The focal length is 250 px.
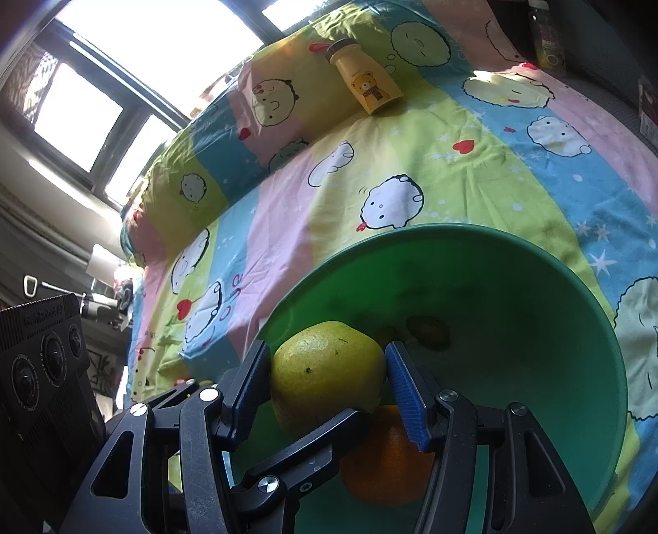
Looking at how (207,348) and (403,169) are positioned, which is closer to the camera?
(403,169)

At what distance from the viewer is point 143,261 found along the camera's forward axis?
0.617 meters

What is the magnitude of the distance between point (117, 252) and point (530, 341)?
1.741m

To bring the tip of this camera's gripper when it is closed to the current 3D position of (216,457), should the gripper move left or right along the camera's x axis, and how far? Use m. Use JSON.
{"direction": "left", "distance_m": 0.031}

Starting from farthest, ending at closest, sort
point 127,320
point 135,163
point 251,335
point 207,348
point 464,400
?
point 135,163 → point 127,320 → point 207,348 → point 251,335 → point 464,400

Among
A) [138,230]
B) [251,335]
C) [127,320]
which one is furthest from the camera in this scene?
[127,320]

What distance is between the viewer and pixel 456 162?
0.710ft

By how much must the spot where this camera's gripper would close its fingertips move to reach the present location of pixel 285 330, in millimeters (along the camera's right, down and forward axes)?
(-29, -4, 34)

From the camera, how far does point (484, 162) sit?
0.198m

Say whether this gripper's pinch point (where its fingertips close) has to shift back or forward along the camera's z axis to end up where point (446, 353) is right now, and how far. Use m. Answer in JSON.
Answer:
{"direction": "forward", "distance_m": 0.025}

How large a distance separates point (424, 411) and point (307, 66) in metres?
0.502

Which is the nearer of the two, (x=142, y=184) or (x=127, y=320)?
(x=142, y=184)

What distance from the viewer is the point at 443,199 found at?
0.683 ft

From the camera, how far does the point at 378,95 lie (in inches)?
11.62

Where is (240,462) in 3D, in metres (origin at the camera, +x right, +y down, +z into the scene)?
(-0.053, 0.112, 0.121)

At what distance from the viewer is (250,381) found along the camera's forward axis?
8.7 centimetres

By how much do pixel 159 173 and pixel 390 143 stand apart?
1.837 feet

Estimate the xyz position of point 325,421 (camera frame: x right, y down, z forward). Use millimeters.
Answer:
(-1, 59, 96)

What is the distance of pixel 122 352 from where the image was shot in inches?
70.66

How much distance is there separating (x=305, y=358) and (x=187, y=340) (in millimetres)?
297

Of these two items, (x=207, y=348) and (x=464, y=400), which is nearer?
(x=464, y=400)

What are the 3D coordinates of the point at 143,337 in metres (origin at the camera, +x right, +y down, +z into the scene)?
(-0.463, 0.142, 0.506)

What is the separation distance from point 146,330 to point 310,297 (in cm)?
52.6

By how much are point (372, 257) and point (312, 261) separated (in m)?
0.119

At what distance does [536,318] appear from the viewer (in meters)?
0.100

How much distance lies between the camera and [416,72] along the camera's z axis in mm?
314

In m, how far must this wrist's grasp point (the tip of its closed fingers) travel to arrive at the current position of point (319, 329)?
0.021
